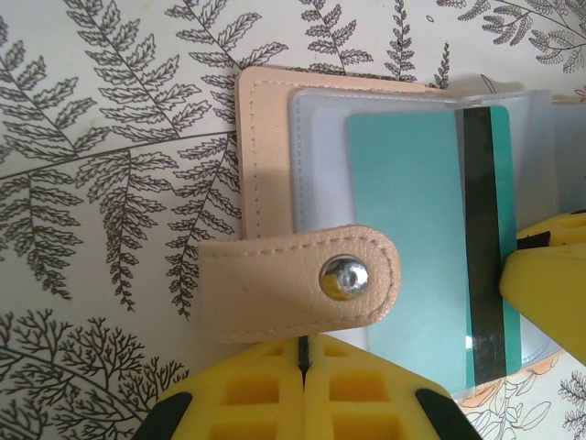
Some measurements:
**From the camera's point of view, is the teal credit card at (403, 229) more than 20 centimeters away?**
No

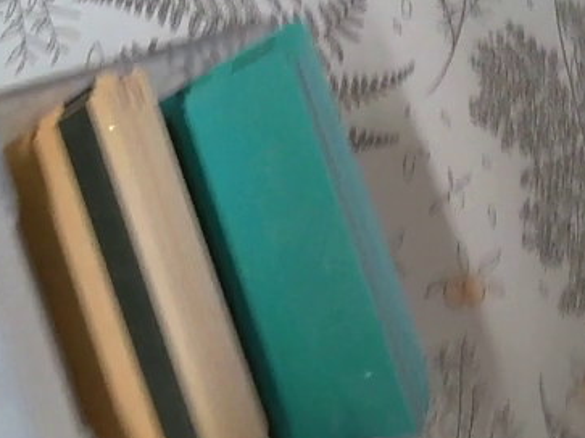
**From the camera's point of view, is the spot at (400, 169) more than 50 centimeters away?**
No

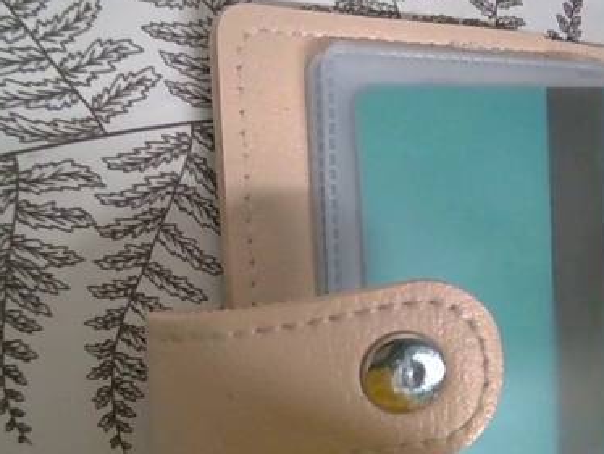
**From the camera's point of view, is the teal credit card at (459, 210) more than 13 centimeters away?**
No

